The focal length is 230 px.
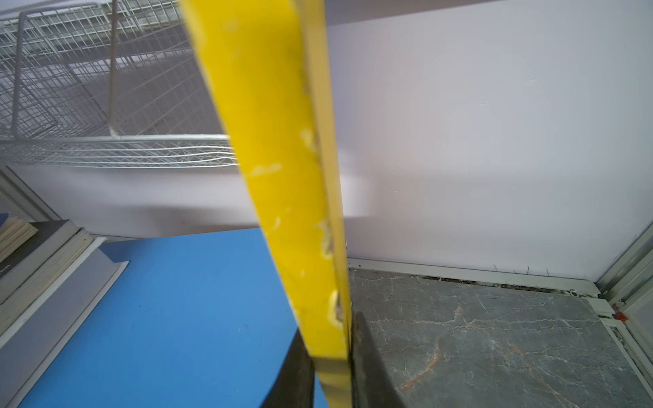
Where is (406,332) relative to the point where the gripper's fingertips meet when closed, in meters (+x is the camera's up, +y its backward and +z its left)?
(-0.132, -0.233, -0.111)

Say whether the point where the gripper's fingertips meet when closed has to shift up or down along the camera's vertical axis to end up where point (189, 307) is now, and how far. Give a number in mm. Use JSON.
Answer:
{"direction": "down", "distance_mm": 44}

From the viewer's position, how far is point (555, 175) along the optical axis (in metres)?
0.287

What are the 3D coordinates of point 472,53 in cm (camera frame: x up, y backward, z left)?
(13.8, -23.4, -14.6)

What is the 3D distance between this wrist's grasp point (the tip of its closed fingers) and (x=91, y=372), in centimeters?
22.0

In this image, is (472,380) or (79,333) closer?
(79,333)

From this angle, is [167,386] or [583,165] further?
[583,165]

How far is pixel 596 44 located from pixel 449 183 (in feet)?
0.585

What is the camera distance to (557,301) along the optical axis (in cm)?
33.5

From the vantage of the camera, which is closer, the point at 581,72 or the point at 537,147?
the point at 581,72

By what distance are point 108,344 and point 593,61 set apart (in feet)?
1.653

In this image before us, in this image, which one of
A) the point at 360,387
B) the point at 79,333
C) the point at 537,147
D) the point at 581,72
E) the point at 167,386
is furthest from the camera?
the point at 537,147

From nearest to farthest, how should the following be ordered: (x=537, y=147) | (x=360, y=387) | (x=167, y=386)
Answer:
(x=360, y=387)
(x=167, y=386)
(x=537, y=147)

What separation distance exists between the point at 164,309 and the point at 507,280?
0.474m

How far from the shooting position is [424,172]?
0.320m

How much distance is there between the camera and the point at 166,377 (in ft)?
0.559

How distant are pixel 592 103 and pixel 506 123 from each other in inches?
2.99

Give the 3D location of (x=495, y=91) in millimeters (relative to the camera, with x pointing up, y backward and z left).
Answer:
(107, -249, -181)

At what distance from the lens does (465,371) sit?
0.939ft

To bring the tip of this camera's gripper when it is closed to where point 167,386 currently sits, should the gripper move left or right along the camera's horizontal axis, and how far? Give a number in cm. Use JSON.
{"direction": "left", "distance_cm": 11.7}

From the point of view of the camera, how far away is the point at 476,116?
0.873ft

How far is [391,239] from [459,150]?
0.179 meters

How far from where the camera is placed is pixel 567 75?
9.03 inches

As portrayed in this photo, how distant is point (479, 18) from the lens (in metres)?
0.217

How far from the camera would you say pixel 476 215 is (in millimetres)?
345

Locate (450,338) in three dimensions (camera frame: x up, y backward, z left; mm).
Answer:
(-184, -315, -167)

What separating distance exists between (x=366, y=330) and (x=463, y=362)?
317 mm
